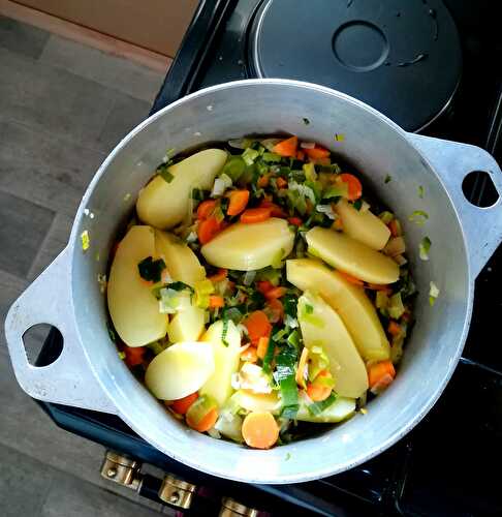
Input: What's the length of the vector from the peeled potato at (134, 292) to the diced carrot at (260, 430)?
(A) 137mm (B) 68mm (C) 97mm
Output: (A)
Input: From this vantage point, how far off is the pot handle at (71, 358)?
(A) 646mm (B) 405mm
Output: (A)
Input: Say how far the pot handle at (71, 358) is from the spot at pixel (340, 336).
(A) 117mm (B) 195mm
Output: (B)
Input: Where along the depth axis is the peeled potato at (134, 292), counting from the camera?
(A) 694mm (B) 325mm
Output: (A)
Input: Tell me how far it is between the spot at pixel (254, 239) and the spot at pixel (199, 320).
(A) 121mm (B) 73mm (C) 27mm (D) 44mm
Output: (B)
Input: Is the diced carrot at (260, 430) in excess of 1400mm from the lens?
(A) No (B) Yes
Output: (A)
Input: Let me know whether the spot at pixel (199, 320) is farther from the camera than 1000mm.
(A) No (B) Yes
Output: (A)
Input: Can you tell how far the spot at pixel (340, 336) is from the camera?
(A) 692mm (B) 998mm (C) 1438mm (D) 480mm
Output: (A)
